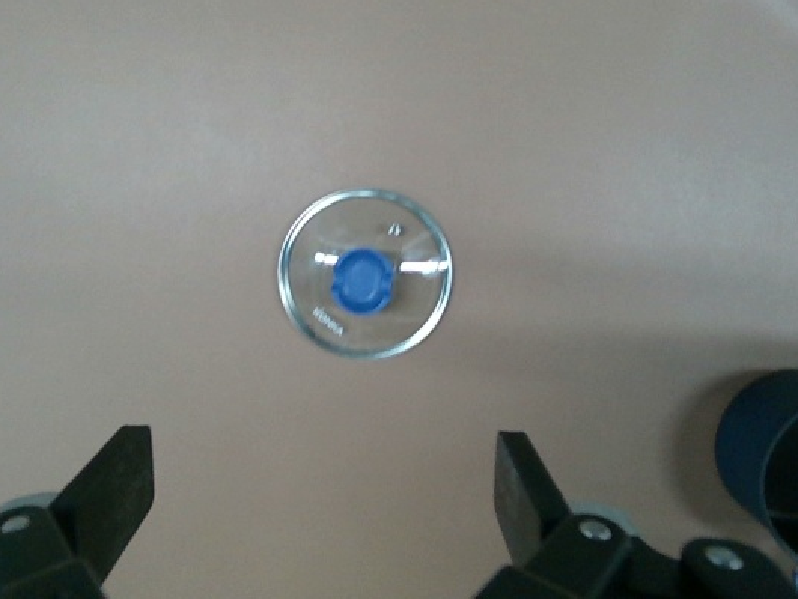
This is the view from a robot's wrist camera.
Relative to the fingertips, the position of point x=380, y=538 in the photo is lower.
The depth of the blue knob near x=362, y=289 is 53cm.
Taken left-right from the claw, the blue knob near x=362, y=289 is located 1cm to the right.
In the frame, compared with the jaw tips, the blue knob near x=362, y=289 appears higher.
